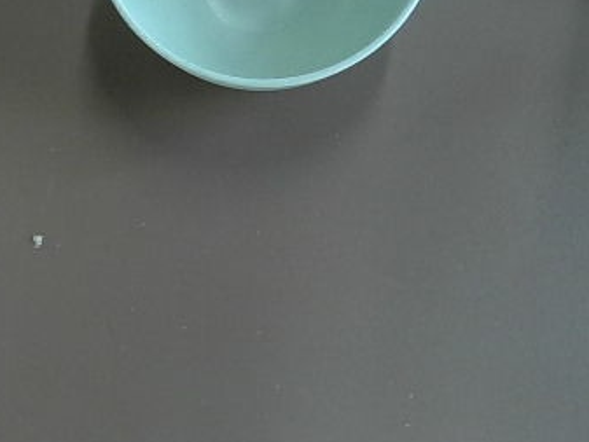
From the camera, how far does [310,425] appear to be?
349 millimetres

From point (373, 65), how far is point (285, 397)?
15.1cm

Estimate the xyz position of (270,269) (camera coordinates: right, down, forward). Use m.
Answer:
(-0.011, 0.021, 0.354)

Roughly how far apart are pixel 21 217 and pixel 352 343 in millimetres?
155

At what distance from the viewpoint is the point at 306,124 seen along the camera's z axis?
362mm

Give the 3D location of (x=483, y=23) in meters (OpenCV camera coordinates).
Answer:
(0.084, -0.089, 0.372)

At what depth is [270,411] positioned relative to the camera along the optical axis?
1.143 feet

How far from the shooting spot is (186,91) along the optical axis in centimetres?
36.0

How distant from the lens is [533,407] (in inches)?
14.02

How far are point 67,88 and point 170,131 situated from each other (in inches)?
2.03

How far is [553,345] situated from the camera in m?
0.36

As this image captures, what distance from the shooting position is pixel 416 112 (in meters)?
0.37

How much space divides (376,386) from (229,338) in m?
0.07

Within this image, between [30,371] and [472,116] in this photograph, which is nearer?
[30,371]

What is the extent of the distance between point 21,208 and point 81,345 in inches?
2.60

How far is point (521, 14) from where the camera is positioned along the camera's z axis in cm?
37.3

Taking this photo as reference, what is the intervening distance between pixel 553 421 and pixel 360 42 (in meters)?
0.18

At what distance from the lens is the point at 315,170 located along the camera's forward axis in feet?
1.18

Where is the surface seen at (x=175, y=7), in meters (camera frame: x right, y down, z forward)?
(-0.051, -0.092, 0.343)
